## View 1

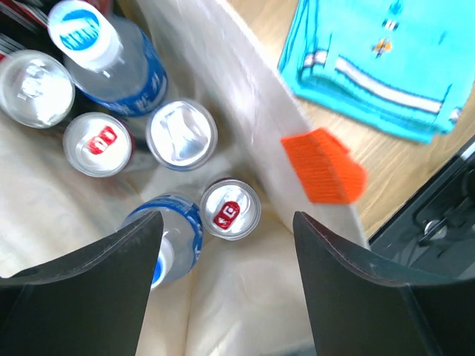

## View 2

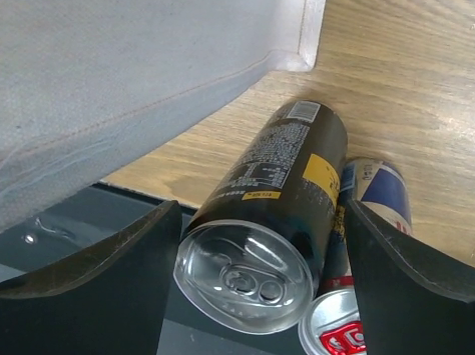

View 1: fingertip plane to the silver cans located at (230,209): 0.057 m
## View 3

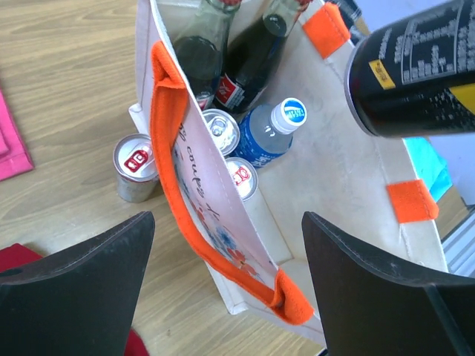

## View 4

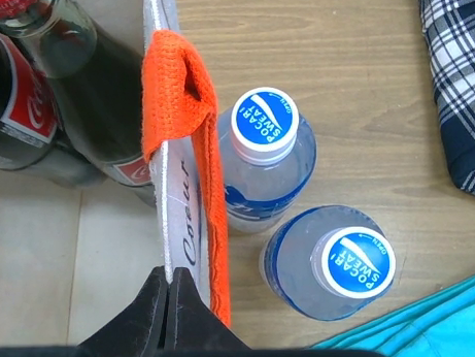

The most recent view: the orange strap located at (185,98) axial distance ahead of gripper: 0.038 m
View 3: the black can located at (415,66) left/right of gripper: right
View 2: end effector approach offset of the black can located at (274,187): 0.012 m
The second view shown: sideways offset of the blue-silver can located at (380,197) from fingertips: 0.062 m right
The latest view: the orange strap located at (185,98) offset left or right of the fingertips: 0.006 m right
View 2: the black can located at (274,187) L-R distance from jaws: 0.005 m right
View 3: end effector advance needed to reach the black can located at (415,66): 0.025 m
